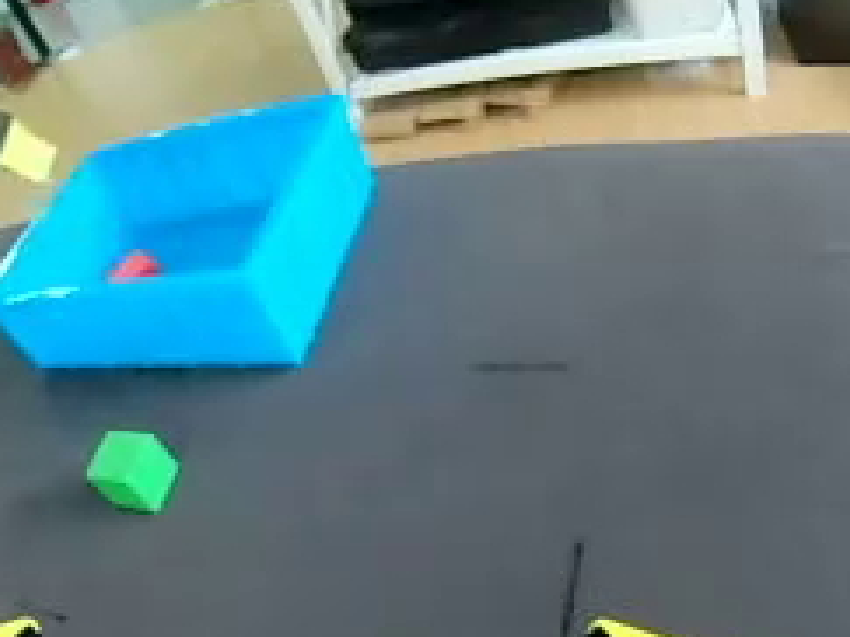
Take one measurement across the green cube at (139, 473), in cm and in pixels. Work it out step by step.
True size ≈ 4.4 cm
Edges: (96, 452), (171, 490)
Size in the image = √((171 - 96)² + (490 - 452)²) = 84 px
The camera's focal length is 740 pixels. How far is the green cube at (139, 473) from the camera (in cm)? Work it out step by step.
Distance = focal length · true size / size in the image = 740 · 4.4 / 84 = 38.8 cm
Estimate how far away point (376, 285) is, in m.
0.425
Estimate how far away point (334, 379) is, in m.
0.389
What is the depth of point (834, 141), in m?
0.359
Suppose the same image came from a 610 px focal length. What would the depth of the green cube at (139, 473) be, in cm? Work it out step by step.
Distance = focal length · true size / size in the image = 610 · 4.4 / 84 = 32.0 cm
